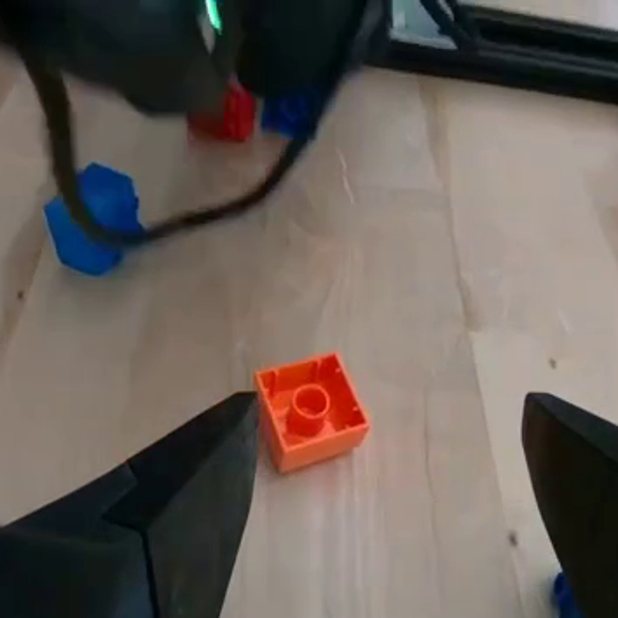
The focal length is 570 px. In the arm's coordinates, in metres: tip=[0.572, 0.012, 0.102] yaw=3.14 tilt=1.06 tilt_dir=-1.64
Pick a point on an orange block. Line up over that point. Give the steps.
Orange block: at (311, 412)
Going straight down, the gripper lands at: (331, 568)
Gap right in the image ≈ -0.010 m
Gap up in the image ≈ 0.048 m
Image right, in the arm's axes = (cos(yaw), sin(yaw)) = (cos(3.14), sin(3.14)) = (-1.000, 0.002)
Image up, in the arm's axes = (-sin(yaw), cos(yaw)) = (-0.002, -1.000)
Move = gap right × image right + gap up × image up = -0.010 × (-1.000, 0.002) + 0.048 × (-0.002, -1.000) = (0.010, -0.048) m
New position = tip + move = (0.572, 0.012) + (0.010, -0.048) = (0.582, -0.036) m
Distance to move = √(0.010² + (-0.048)²) = 0.049 m
Lined up already (within 0.02 m)? 0.049 ≥ 0.02, so no
